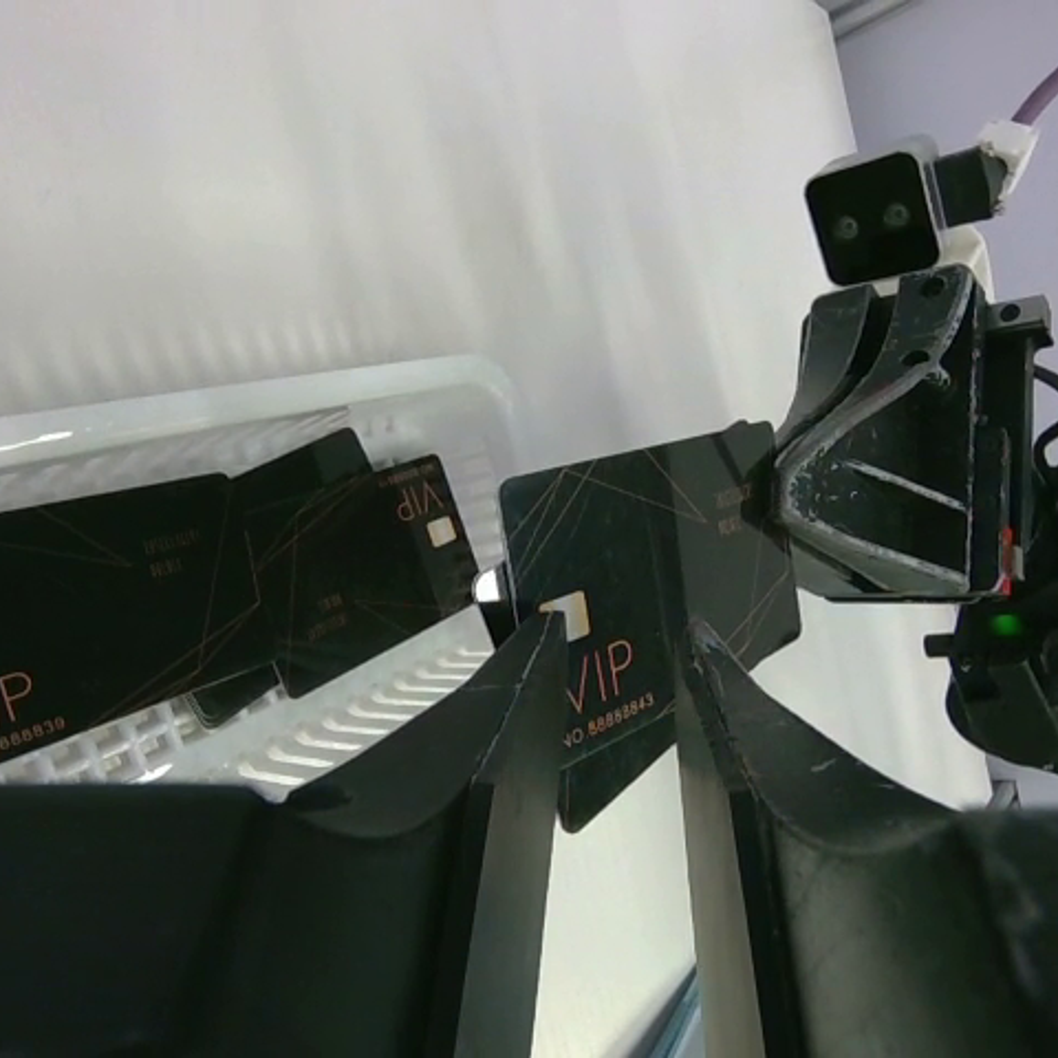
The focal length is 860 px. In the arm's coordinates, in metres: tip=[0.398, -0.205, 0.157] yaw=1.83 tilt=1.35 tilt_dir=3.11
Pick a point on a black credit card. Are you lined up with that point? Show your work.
Black credit card: at (56, 618)
Spot straight below the gripper: (232, 704)
Error right in the image ≈ -0.046 m
Error up in the image ≈ 0.015 m
Image right, in the arm's axes = (cos(yaw), sin(yaw)) = (cos(1.83), sin(1.83)) = (-0.256, 0.967)
Image up, in the arm's axes = (-sin(yaw), cos(yaw)) = (-0.967, -0.256)
Move = error right * image right + error up * image up = -0.046 * (-0.256, 0.967) + 0.015 * (-0.967, -0.256) = (-0.003, -0.048) m
Goal = tip + move = (0.398, -0.205) + (-0.003, -0.048) = (0.395, -0.253) m
Distance to move = sqrt((-0.003)^2 + (-0.048)^2) = 0.048 m
Lined up (within 0.02 m)? 0.048 >= 0.02, so no
